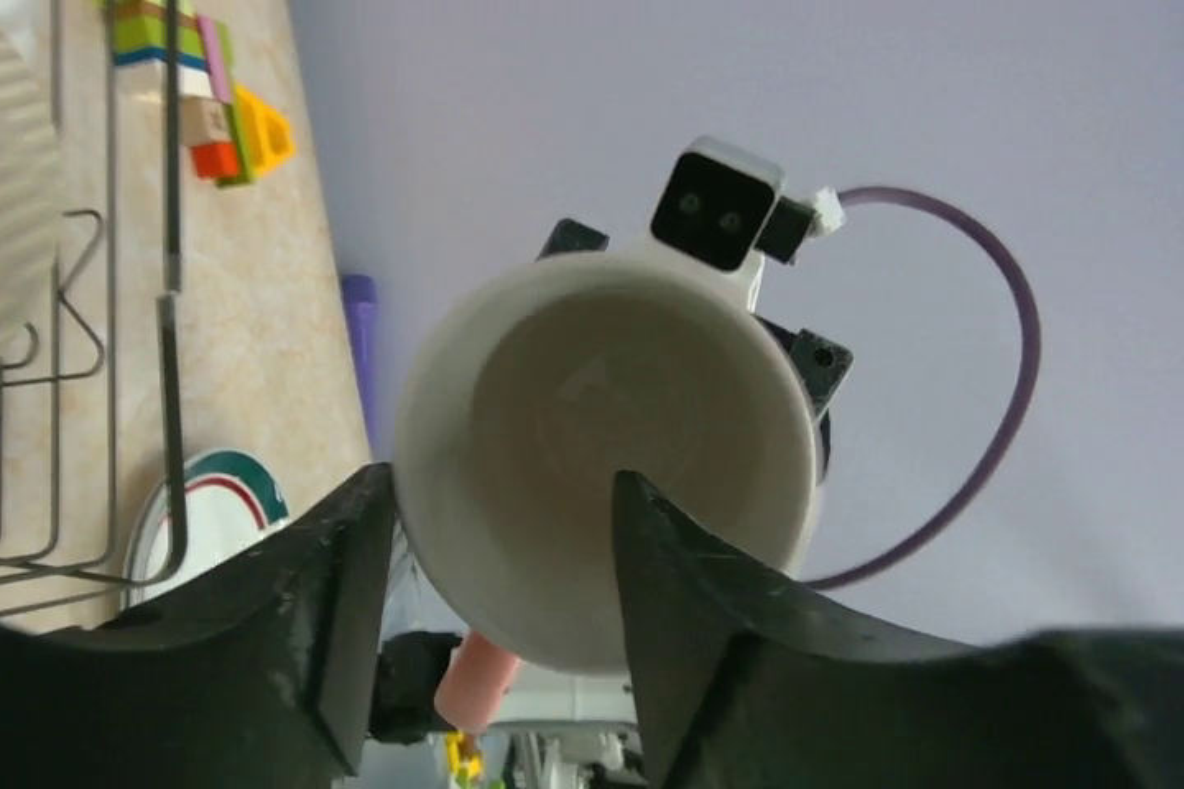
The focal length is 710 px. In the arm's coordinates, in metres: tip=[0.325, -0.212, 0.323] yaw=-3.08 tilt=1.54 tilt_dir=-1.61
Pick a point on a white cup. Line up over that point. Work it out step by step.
White cup: at (563, 395)
Where the gripper would land: (498, 486)
Gap right in the picture ≈ 0.010 m
Gap up in the picture ≈ 0.026 m
Picture right, in the arm's axes = (cos(yaw), sin(yaw)) = (cos(-3.08), sin(-3.08)) = (-0.998, -0.062)
Picture up, in the arm's axes = (-sin(yaw), cos(yaw)) = (0.062, -0.998)
Move = gap right · picture right + gap up · picture up = 0.010 · (-0.998, -0.062) + 0.026 · (0.062, -0.998) = (-0.008, -0.027) m
New position = tip + move = (0.325, -0.212) + (-0.008, -0.027) = (0.317, -0.239) m
Length of the move = √((-0.008)² + (-0.027)²) = 0.028 m
Lined up to begin with (within 0.02 m)? 0.028 ≥ 0.02, so no
